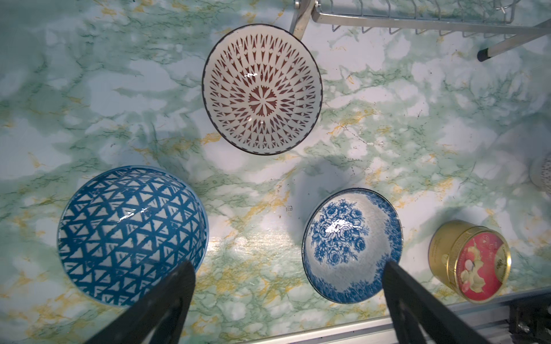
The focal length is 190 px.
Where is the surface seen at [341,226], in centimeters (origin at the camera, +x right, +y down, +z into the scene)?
(7.7, 8.1, 25.8)

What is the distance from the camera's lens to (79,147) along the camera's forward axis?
0.683 ft

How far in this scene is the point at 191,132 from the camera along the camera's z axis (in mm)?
228

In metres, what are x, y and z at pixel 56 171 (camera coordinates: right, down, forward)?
(-0.243, 0.010, 0.205)

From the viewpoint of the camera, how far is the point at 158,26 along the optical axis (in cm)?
21.8

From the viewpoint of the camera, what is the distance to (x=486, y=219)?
1.047ft

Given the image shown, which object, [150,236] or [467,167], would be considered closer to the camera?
[150,236]

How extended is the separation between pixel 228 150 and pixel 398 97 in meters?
0.248

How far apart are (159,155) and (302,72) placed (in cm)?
18.5

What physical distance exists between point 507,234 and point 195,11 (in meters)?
0.571

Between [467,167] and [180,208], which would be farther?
[467,167]

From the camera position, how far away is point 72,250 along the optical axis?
0.546 ft

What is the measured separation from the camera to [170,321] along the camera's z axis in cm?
8.2

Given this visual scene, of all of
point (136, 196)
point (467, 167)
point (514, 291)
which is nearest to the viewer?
point (136, 196)

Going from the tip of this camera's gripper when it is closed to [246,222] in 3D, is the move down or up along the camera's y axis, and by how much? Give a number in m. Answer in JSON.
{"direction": "down", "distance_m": 0.022}

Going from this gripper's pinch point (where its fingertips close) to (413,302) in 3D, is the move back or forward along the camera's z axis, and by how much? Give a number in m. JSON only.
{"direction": "back", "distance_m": 0.023}

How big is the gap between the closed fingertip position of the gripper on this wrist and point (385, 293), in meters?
0.049

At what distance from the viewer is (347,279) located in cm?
23.4

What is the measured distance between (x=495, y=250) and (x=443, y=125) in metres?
0.180

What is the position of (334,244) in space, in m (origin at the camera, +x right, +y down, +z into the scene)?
(0.067, 0.103, 0.256)

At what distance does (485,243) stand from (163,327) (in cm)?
38.3

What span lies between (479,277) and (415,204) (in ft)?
0.392

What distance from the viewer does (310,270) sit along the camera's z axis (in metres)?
0.210

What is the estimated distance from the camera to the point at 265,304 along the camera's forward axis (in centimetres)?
25.4

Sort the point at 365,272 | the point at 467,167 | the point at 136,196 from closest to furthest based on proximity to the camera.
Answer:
1. the point at 136,196
2. the point at 365,272
3. the point at 467,167

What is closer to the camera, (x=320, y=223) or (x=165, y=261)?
(x=165, y=261)

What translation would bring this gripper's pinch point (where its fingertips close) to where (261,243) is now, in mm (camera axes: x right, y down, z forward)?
(-29, 48, 154)
